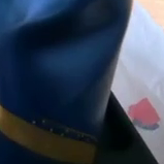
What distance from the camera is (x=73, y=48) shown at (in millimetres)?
54

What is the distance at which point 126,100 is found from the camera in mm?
242

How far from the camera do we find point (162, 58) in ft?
0.780

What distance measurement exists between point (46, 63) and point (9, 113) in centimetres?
1.2

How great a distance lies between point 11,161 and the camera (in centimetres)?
6.5

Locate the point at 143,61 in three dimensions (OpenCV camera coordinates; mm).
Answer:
(40, -14, 241)

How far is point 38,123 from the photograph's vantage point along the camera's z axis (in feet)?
0.196

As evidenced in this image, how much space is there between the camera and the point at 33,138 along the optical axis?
0.062m

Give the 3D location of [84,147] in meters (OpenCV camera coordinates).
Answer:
(0.000, 0.012, 0.068)

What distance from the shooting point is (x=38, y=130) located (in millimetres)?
61

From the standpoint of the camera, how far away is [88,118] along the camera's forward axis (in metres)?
0.064

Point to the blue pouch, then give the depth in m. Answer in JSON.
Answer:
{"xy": [44, 32], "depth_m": 0.050}
